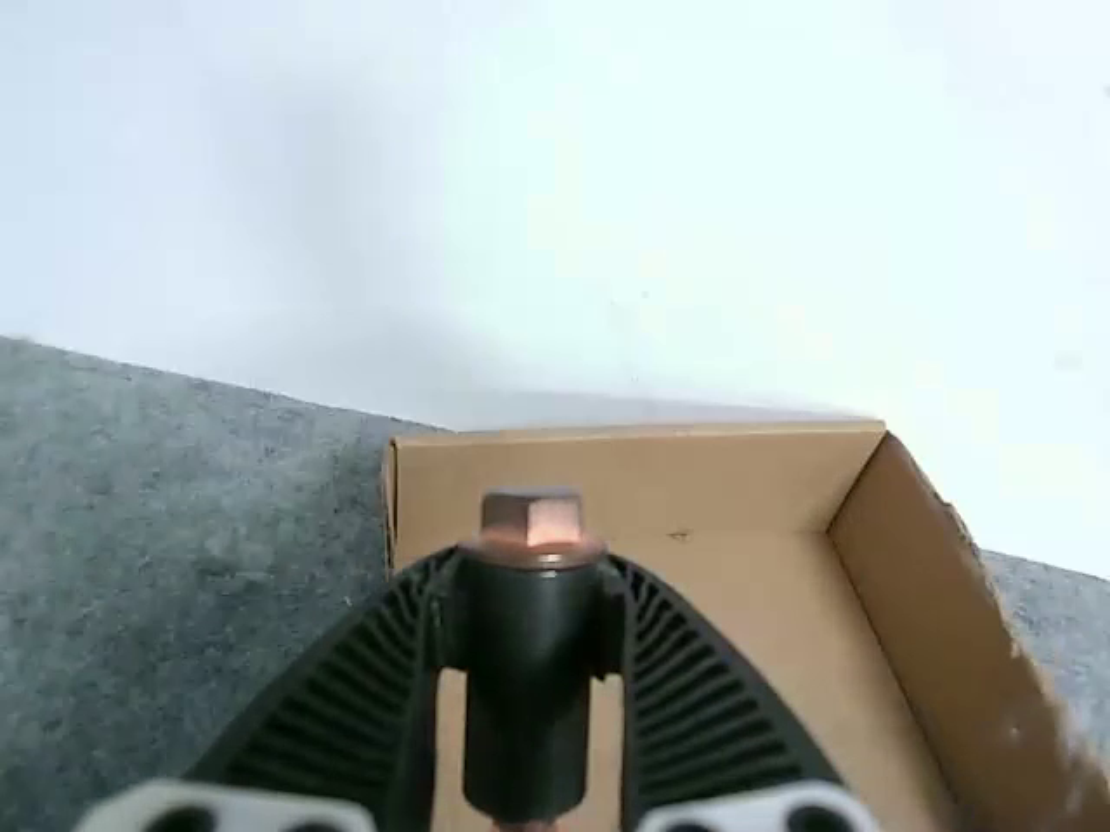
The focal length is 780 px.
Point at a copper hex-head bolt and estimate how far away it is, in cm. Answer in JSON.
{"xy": [533, 529], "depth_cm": 10.6}
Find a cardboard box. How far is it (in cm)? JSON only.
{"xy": [807, 536], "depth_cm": 27.9}
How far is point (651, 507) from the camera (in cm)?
25.8
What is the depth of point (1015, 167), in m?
0.203
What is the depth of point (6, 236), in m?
0.255
